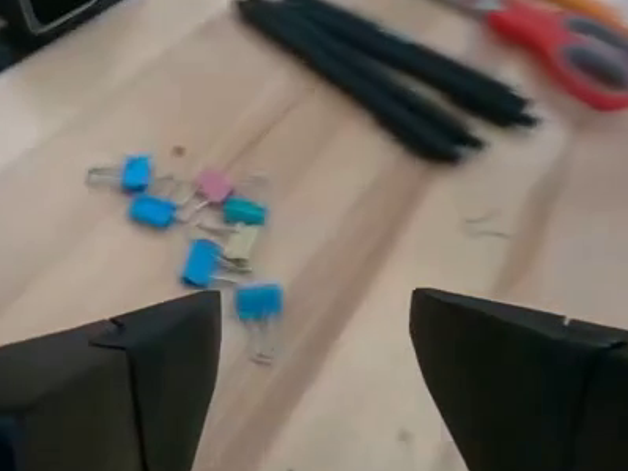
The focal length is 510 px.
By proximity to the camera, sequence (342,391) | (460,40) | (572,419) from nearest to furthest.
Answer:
(572,419) < (342,391) < (460,40)

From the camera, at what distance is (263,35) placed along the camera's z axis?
0.259 m

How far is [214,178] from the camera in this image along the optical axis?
0.663ft

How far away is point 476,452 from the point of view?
0.280ft

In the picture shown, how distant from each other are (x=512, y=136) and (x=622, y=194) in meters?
0.054

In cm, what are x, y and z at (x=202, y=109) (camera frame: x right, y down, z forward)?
(-5.0, -5.6, 22.2)

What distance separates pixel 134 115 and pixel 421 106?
0.129m

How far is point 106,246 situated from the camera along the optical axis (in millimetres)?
177

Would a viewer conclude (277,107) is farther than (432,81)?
No

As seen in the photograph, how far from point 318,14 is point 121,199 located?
0.147 meters

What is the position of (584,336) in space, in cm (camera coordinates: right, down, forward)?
(3.4, 1.3, 6.8)

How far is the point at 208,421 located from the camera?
0.153 metres

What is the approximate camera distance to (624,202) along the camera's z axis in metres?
0.238

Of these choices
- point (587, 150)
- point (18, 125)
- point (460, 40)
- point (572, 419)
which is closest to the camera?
point (572, 419)

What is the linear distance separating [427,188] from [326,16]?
0.111m

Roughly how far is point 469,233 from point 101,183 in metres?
0.148

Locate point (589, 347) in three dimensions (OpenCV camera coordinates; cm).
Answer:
(3.2, 1.3, 6.3)

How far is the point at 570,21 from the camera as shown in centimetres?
30.0

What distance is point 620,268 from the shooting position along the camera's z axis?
21.7cm

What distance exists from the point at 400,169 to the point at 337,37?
8.7 cm

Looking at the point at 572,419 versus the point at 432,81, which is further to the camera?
the point at 432,81

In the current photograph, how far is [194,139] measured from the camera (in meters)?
0.212

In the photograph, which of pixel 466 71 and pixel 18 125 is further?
pixel 466 71
